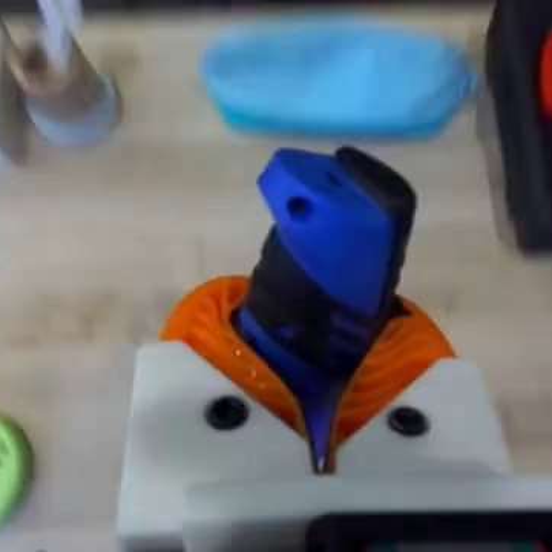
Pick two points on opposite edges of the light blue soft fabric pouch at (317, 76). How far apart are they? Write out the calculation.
Real span ≈ 23.9 cm
Edges: (203, 71), (474, 84)
Apparent span = √((474 − 203)² + (84 − 71)²) = 271 px
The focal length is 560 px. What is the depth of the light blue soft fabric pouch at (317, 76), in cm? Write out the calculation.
Depth = focal length × real span / apparent span = 560 × 23.9 / 271 = 49.4 cm
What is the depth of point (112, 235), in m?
0.509
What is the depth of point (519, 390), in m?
0.478
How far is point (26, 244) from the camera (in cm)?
50.4
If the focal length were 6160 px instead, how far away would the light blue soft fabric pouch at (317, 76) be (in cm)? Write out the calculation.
Depth = focal length × real span / apparent span = 6160 × 23.9 / 271 = 543.3 cm
